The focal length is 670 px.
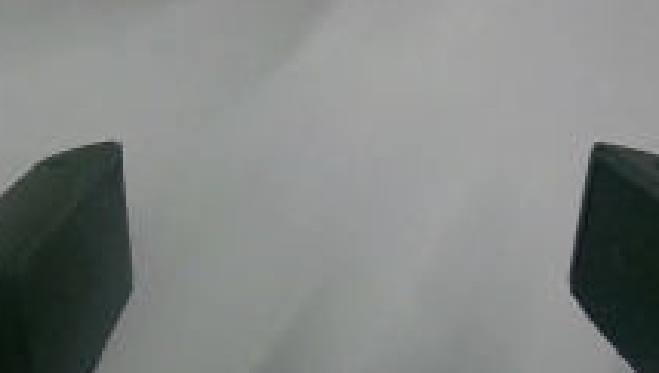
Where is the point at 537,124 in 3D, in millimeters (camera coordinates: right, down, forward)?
(54, -16, 175)

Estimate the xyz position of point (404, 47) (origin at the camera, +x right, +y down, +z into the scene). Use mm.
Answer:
(21, -39, 190)

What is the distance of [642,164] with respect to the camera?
3.68 inches

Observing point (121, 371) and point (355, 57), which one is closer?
point (121, 371)

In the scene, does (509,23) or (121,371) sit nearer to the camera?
(121,371)

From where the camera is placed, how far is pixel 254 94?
178 millimetres

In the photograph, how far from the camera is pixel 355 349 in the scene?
5.34 inches

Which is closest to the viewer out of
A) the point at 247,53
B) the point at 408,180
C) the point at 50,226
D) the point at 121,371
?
the point at 50,226

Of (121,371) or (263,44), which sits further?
(263,44)

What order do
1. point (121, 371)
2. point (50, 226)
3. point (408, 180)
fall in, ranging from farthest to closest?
point (408, 180) → point (121, 371) → point (50, 226)

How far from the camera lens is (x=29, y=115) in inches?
6.71

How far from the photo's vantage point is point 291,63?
18.5 centimetres

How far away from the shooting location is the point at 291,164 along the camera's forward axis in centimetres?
16.3

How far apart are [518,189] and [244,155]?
67 mm

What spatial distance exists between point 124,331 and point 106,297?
0.045 meters

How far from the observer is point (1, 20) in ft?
0.630

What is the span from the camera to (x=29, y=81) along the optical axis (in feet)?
0.582

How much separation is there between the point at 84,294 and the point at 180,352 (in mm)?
50

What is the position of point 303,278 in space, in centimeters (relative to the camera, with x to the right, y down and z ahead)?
(-0.6, 2.0, 14.5)

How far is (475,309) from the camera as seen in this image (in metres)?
0.142

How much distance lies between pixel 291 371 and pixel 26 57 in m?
0.117

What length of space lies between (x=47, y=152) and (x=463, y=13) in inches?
4.83
